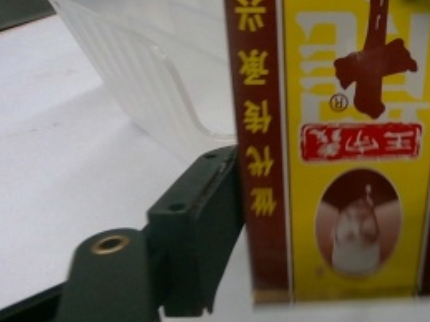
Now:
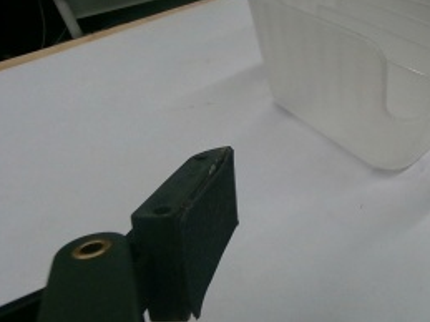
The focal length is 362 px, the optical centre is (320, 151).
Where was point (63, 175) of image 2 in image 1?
out of view
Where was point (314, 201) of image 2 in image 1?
hidden
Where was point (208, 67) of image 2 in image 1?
[67, 80]
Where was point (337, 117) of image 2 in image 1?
[174, 134]
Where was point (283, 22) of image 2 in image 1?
[86, 26]
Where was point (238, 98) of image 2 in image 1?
[92, 116]
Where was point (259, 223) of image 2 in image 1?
hidden
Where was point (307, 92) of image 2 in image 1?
[143, 106]
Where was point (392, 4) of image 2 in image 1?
out of view
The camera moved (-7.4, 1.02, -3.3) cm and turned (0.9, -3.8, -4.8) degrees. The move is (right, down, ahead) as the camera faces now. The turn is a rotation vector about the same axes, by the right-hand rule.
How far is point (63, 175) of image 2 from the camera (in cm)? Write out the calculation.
Same point in image 1: out of view, so can't triangulate
Estimated depth ≈ 24.0 cm
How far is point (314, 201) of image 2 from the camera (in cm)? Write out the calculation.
Same point in image 1: hidden, so can't triangulate
Estimated depth ≈ 22.1 cm
